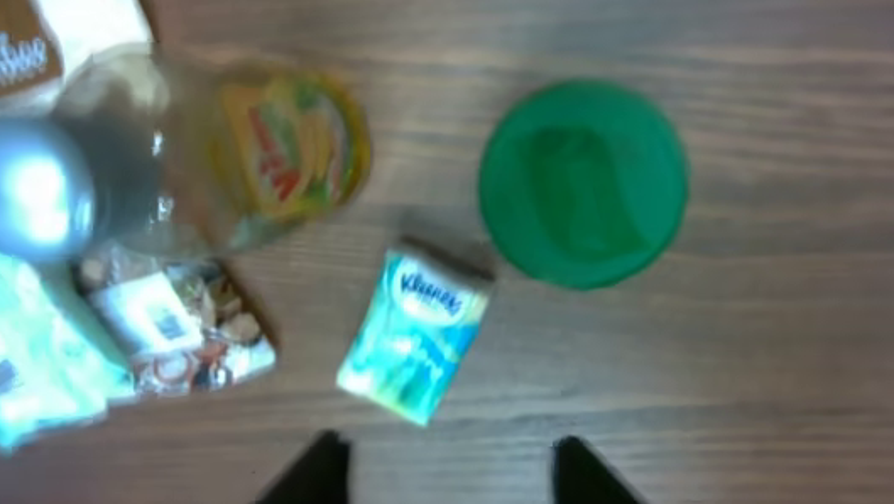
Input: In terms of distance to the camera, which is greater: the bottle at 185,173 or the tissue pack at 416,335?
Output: The tissue pack
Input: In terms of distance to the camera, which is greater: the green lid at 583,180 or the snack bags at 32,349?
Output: The snack bags
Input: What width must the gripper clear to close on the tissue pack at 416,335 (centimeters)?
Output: 4.9 cm
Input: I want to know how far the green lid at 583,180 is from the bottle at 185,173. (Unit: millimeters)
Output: 109 mm
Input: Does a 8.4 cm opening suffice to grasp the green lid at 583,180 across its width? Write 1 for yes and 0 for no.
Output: 1
